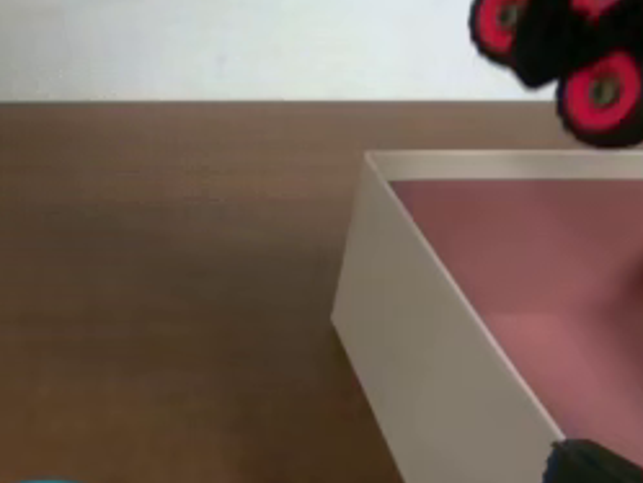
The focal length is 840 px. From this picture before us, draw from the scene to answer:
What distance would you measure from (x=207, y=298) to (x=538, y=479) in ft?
0.68

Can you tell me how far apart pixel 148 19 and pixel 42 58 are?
8.1cm

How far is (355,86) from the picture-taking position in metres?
0.66

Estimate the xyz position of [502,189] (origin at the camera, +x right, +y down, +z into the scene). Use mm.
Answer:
(77, -24, 396)

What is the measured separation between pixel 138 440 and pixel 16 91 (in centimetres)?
33.9

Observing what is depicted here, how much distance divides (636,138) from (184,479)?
7.67 inches

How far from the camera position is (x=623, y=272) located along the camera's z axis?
0.45 m

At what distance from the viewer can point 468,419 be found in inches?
11.14

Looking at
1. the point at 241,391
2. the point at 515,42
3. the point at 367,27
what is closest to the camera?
the point at 515,42

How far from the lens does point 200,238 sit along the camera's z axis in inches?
18.24

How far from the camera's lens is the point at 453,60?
0.68m

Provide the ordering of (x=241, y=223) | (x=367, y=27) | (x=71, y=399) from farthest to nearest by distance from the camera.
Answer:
1. (x=367, y=27)
2. (x=241, y=223)
3. (x=71, y=399)

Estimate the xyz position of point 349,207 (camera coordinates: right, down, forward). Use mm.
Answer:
(15, -21, 522)

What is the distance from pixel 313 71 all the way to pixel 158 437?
1.230 feet

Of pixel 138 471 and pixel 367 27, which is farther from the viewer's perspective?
pixel 367 27

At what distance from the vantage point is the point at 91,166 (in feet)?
1.68

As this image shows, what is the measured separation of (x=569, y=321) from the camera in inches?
17.82

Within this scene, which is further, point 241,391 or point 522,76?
point 241,391

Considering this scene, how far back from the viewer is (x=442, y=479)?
12.27 inches

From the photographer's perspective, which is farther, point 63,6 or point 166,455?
point 63,6

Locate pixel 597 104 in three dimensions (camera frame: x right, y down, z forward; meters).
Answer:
(0.079, -0.041, 0.265)

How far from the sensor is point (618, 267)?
44.6 centimetres

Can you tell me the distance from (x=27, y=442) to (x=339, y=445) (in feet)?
0.41
